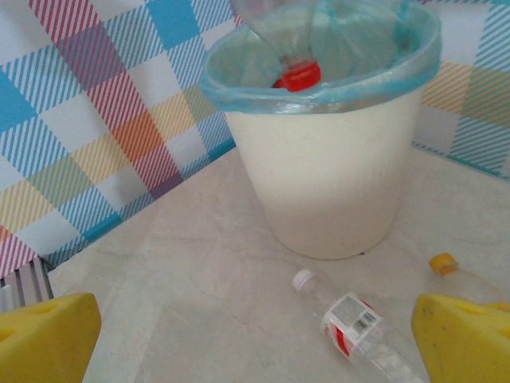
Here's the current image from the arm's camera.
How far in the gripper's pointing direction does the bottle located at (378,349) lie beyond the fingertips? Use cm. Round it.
16
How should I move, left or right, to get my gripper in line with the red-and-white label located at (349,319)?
right
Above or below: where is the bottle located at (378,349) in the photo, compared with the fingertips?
below
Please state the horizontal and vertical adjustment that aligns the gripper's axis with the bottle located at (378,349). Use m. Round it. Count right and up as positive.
0.14, -0.23
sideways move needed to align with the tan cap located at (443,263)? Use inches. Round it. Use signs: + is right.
10
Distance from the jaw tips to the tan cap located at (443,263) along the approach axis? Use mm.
253
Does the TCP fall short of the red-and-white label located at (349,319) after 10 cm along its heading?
yes
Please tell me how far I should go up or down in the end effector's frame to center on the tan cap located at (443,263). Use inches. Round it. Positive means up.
-7
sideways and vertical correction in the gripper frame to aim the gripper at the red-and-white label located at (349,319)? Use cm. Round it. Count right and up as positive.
11, -22
